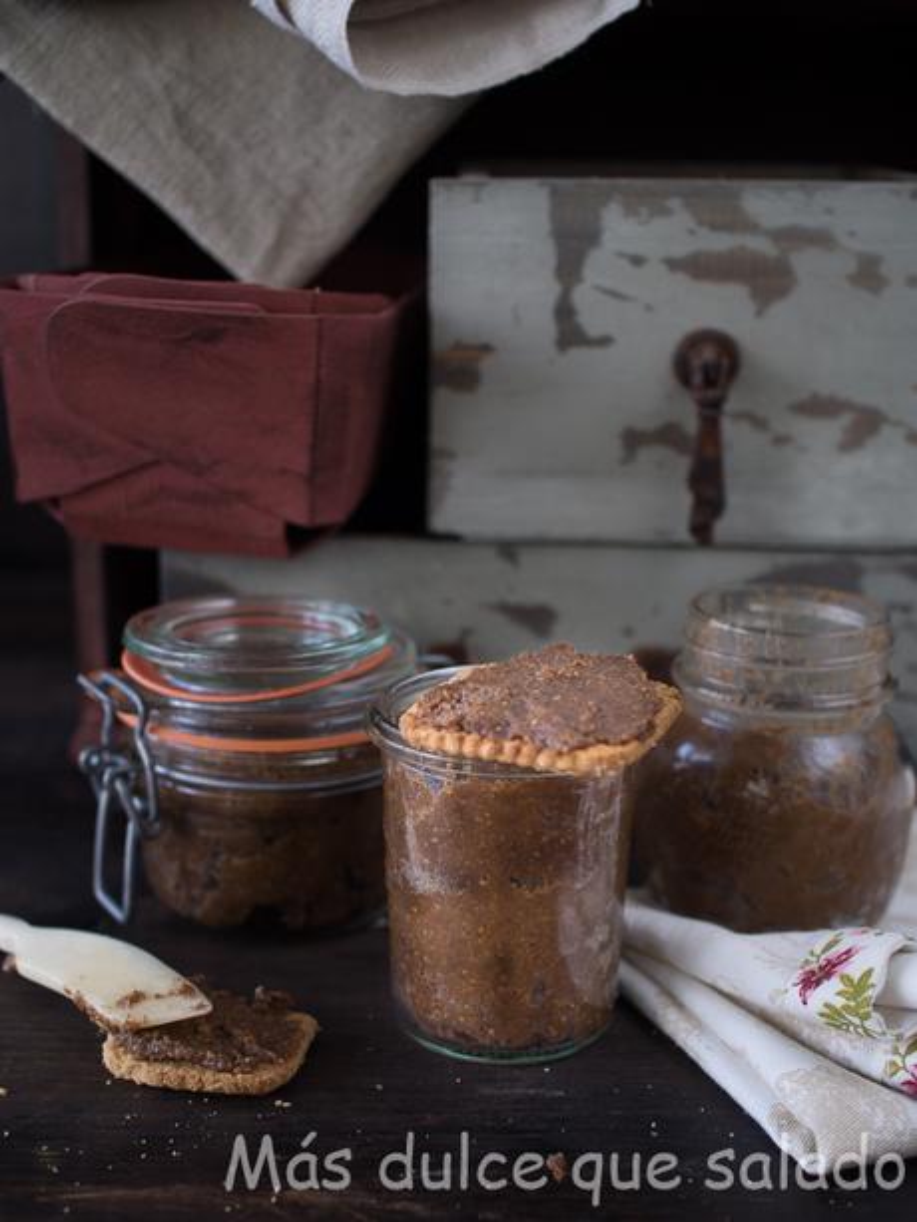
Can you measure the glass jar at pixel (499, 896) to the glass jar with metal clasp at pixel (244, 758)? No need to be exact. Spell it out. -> four inches
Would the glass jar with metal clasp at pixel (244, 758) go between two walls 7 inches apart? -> yes
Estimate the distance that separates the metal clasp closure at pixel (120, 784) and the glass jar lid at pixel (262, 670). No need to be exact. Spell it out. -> two inches
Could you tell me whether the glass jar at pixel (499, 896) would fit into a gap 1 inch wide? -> no
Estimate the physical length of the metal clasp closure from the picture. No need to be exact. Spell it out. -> three inches
